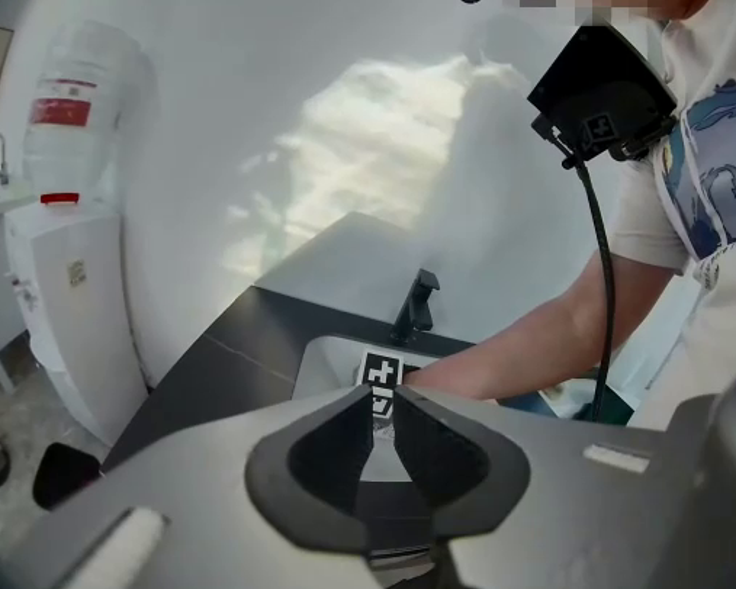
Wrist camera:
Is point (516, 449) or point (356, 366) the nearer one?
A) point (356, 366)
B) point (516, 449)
B)
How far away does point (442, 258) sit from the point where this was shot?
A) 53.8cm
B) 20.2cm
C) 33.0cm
A)
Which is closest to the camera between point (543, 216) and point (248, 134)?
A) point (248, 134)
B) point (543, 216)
A)
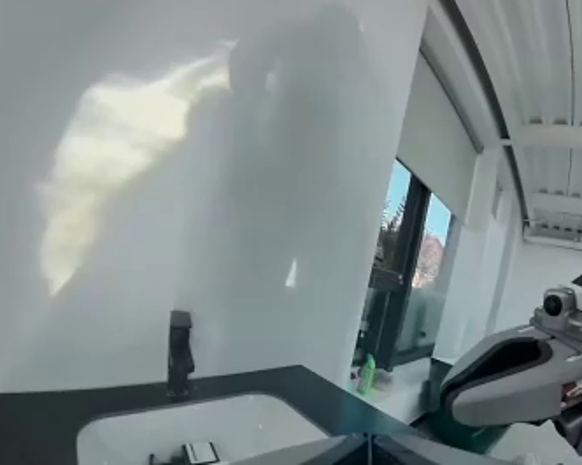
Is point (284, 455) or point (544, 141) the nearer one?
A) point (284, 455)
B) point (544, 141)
A)
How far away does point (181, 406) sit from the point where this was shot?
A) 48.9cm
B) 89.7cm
A)
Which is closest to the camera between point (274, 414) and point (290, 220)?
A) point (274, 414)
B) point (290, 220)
A)
